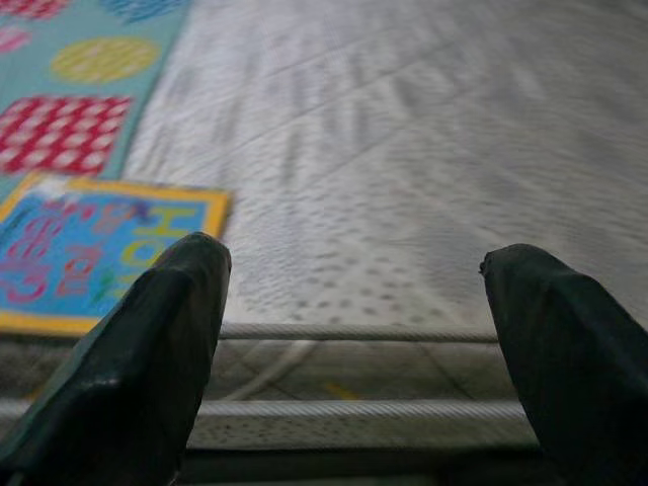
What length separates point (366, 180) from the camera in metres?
0.434

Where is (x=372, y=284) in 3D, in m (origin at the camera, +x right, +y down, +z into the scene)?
(0.039, 0.037, 0.350)

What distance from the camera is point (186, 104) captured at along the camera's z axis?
498 millimetres

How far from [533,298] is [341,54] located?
2.004 ft

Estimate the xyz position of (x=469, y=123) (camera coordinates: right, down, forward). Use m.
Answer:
(0.183, -0.151, 0.523)

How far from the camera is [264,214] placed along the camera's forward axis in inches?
15.45

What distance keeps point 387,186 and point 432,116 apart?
15.7 cm

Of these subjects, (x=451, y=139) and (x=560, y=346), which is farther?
(x=451, y=139)

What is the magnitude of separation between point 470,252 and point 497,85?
0.341 metres

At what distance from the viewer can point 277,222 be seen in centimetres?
38.7

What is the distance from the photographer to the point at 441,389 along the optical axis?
339 mm

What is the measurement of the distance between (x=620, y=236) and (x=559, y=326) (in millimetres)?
433

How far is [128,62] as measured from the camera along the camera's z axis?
0.553m

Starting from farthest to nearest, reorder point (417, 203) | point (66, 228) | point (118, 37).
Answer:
point (118, 37) → point (417, 203) → point (66, 228)

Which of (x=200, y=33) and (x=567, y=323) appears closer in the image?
(x=567, y=323)

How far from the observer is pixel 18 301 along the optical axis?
29.5 cm

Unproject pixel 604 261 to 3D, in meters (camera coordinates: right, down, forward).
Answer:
(0.268, 0.020, 0.393)

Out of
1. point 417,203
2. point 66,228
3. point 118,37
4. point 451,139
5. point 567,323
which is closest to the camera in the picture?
point 567,323

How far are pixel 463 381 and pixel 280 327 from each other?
15.7 centimetres

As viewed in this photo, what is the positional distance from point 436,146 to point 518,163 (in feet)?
0.318

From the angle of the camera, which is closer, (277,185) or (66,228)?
(66,228)

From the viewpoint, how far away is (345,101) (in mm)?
529

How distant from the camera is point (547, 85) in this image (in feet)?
2.009
